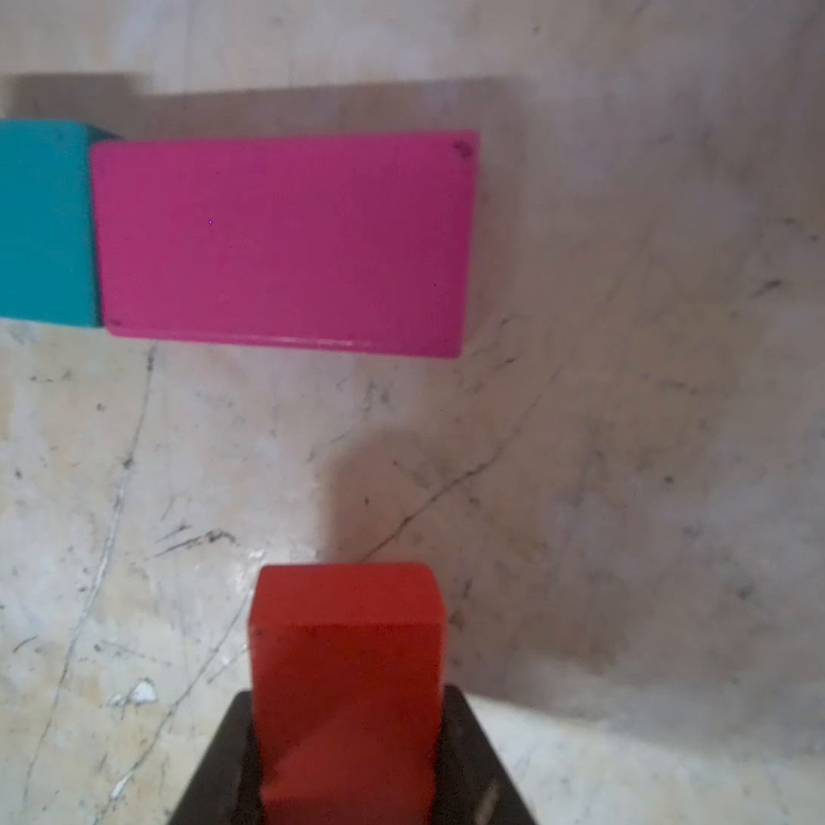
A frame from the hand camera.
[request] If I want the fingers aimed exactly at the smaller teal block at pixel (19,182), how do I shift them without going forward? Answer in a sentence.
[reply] Slide 57 mm to the left and 87 mm up.
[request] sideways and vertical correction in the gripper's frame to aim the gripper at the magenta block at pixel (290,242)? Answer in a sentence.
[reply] The in-plane displacement from the gripper axis to the magenta block at pixel (290,242) amounts to 8 mm to the left and 79 mm up.
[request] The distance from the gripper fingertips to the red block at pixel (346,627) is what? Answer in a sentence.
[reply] The gap is 29 mm.
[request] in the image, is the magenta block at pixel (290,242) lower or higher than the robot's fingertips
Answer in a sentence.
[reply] In the image, the magenta block at pixel (290,242) appears higher than the robot's fingertips.
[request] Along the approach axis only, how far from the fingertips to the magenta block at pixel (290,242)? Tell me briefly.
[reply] About 22 mm along the axis.
